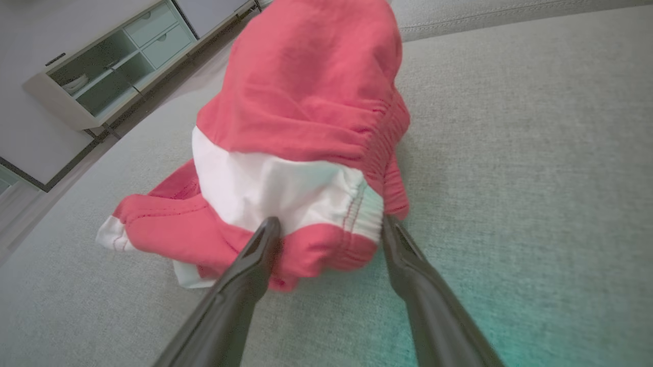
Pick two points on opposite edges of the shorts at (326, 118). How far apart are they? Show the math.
True size ≈ 15.9 cm
Opposite edges: (206, 286), (396, 22)
Apparent size = √((396 − 206)² + (286 − 22)²) = 325 px
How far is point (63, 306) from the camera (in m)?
0.201
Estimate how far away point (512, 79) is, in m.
0.159
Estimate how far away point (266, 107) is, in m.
0.104
